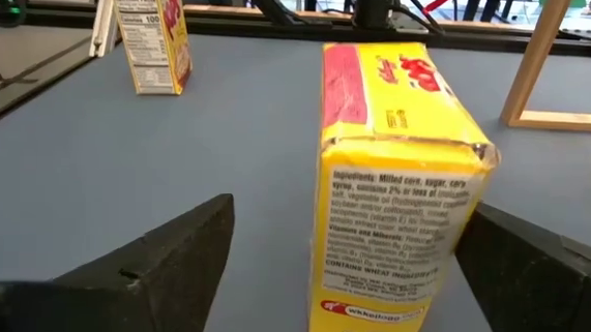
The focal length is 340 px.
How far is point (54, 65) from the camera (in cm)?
40.5
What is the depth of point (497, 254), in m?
0.082
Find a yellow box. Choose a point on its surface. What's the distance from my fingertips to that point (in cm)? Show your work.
Where the fingertips would meet: pixel (348, 209), depth: about 10.9 cm
Yellow box: pixel (411, 156), depth: about 7.7 cm
Forward = object depth - fingertip depth = 7.7 - 10.9 = -3.2 cm
Right of the fingertips: about 1.1 cm
Down from the fingertips: about -1.8 cm
Distance = sqrt(forward^2 + right^2 + down^2) = sqrt((-3.2)^2 + 1.1^2 + (-1.8)^2) = 3.8 cm
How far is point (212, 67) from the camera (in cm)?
42.0
